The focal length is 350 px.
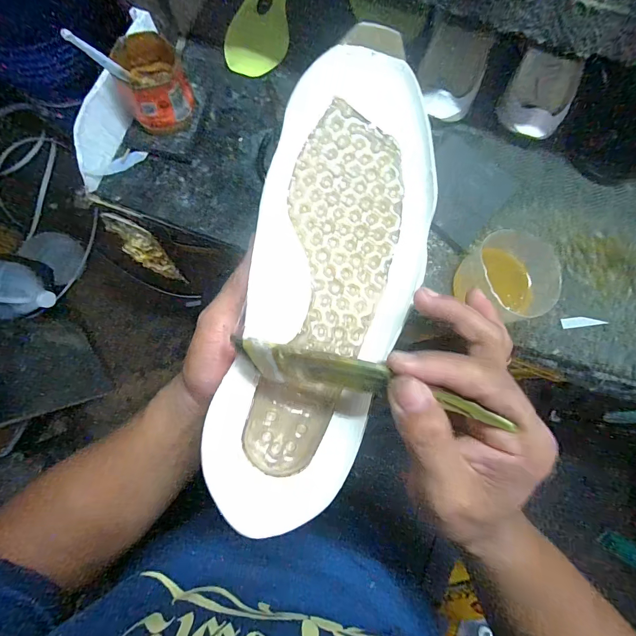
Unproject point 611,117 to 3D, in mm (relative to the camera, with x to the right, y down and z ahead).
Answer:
(388, -265, 457)

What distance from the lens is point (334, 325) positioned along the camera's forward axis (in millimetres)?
225

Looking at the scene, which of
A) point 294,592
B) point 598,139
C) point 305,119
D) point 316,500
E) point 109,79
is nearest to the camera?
point 316,500

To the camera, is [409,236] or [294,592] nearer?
[409,236]

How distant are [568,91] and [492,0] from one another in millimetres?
155

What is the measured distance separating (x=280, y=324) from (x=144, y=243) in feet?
1.351

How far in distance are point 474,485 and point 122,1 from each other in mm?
627

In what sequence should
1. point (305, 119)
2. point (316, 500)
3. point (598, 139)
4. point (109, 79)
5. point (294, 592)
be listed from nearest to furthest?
point (316, 500) → point (305, 119) → point (294, 592) → point (109, 79) → point (598, 139)

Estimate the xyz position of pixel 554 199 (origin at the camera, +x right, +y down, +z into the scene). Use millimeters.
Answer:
(314, -157, 460)

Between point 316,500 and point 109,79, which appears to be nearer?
point 316,500

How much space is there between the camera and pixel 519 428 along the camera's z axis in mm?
157

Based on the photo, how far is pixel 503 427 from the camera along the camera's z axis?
0.527 feet

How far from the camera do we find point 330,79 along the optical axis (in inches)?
8.82

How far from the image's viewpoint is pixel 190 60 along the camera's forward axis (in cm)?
49.0

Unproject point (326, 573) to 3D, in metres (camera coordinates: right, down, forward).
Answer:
(0.007, 0.222, 0.302)

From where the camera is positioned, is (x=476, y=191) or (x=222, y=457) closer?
(x=222, y=457)

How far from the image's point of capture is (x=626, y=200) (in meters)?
0.462

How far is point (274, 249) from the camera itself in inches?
8.40

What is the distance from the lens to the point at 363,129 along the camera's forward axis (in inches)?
9.28

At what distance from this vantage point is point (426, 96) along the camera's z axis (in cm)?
46.3

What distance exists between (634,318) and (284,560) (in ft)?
1.615

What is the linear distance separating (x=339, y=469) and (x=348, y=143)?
21.3cm

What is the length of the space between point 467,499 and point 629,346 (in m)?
0.410
